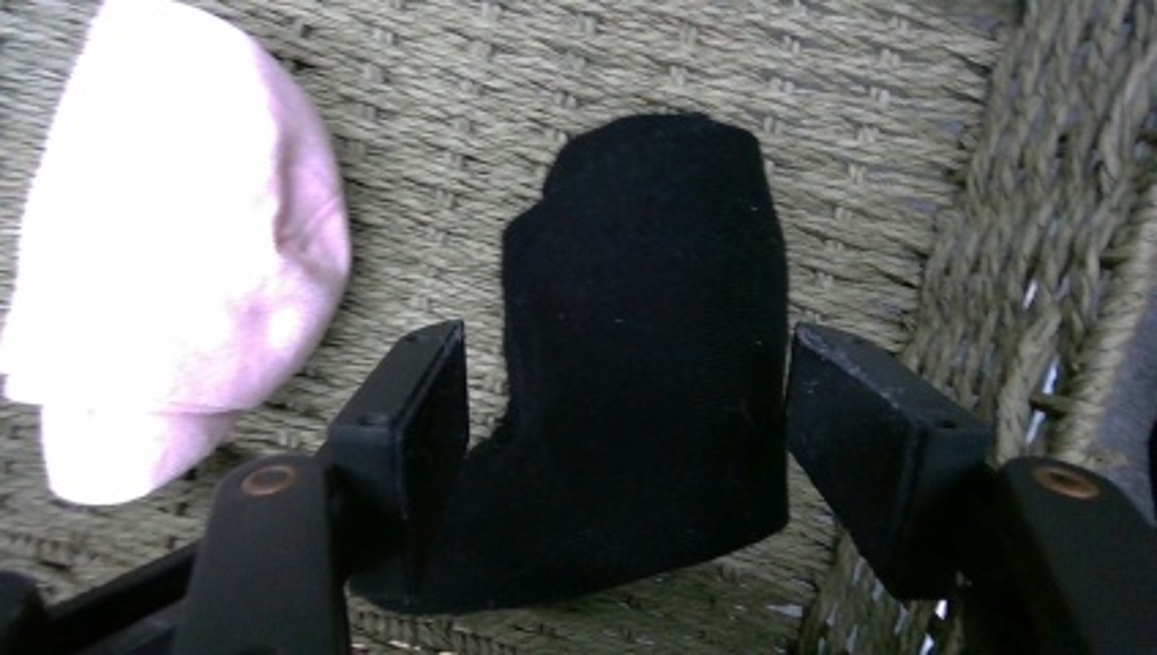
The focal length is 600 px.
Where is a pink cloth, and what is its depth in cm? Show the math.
Position in the image: (167, 260)
Opposite edges: (102, 504), (250, 39)
Apparent size = sqrt((250 - 102)^2 + (504 - 39)^2) = 488 px
Physical size ≈ 10.4 cm
Depth = focal length * physical size / apparent size = 600 * 10.4 / 488 = 12.8 cm
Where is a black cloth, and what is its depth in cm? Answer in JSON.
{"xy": [642, 339], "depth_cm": 12.1}
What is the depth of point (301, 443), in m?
0.165
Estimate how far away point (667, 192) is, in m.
0.121
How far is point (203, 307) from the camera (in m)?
0.122
